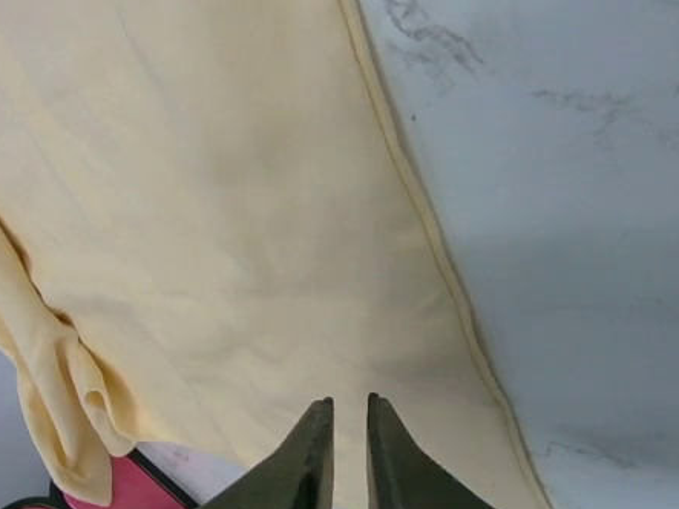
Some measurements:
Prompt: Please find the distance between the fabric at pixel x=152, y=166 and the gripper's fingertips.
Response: Around 10 centimeters

